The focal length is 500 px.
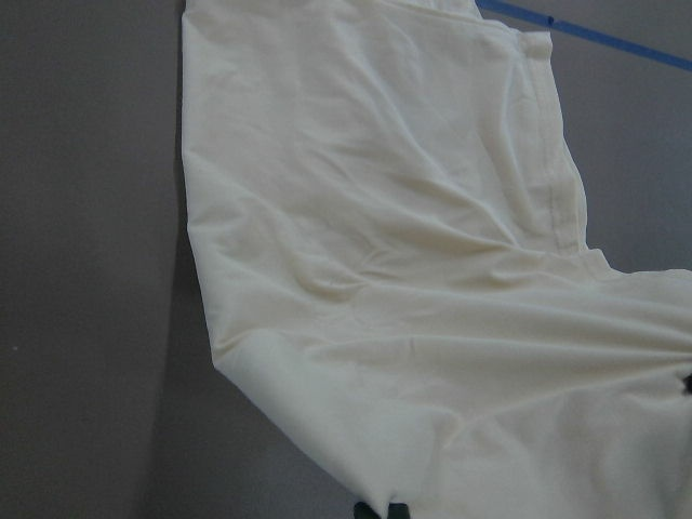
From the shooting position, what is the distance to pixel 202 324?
300 millimetres

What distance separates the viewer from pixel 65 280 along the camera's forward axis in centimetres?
27.7

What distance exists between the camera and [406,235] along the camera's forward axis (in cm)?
33.4

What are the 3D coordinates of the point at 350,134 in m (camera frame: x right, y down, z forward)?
(0.003, -0.083, 0.327)

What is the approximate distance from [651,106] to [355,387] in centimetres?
37.7

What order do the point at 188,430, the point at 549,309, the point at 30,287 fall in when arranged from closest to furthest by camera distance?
1. the point at 30,287
2. the point at 188,430
3. the point at 549,309

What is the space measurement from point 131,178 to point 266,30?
0.416ft

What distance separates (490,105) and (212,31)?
20.5 cm

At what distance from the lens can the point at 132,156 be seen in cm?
29.3

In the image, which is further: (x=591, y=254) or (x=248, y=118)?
(x=591, y=254)

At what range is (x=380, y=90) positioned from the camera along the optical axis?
0.337m

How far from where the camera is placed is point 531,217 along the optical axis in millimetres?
387

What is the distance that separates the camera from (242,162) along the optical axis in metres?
0.305

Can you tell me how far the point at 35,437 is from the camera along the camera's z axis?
0.871 ft

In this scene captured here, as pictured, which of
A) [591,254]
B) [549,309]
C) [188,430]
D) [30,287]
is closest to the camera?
[30,287]

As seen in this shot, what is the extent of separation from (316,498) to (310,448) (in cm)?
14.9

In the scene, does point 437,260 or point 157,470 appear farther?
point 437,260

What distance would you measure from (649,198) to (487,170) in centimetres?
17.2

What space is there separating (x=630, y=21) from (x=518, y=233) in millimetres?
241

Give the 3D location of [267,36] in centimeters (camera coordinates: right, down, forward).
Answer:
(-5.0, -14.4, 32.0)

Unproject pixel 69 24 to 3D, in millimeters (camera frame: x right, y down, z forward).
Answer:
(-159, -137, 287)

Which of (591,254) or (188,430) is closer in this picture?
(188,430)

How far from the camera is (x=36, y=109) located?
27.8cm
